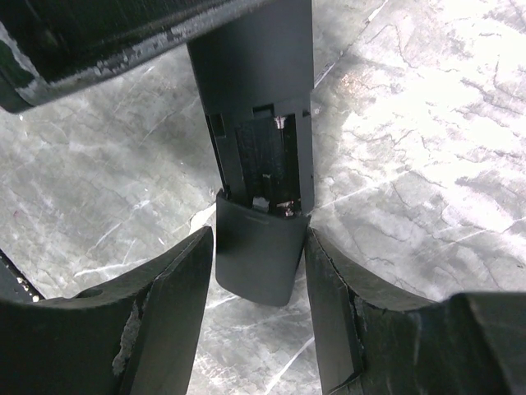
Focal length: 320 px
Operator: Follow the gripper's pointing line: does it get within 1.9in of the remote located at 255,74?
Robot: no
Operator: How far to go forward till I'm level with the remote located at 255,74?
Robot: 0.5in in the pointing direction.
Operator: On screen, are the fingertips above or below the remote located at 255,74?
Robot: In the photo, the fingertips are below the remote located at 255,74.
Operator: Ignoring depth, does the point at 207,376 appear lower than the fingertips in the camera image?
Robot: Yes.
